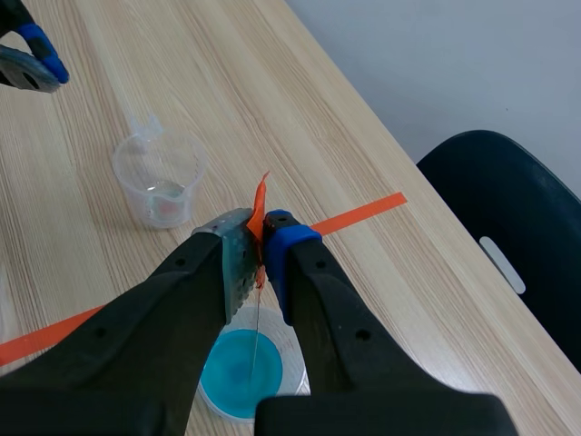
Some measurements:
In this image, the depth of point 457,197 is roughly 61.6 cm.
The actual distance between point 51,329 and point 373,135 is close to 52.1 cm.
The distance between the camera and point 433,355 comes out to 43.2 cm.
The depth of point 4,312 is 34.1 cm.
Relative to the camera, point 51,329 sits at a depth of 34.2 cm.
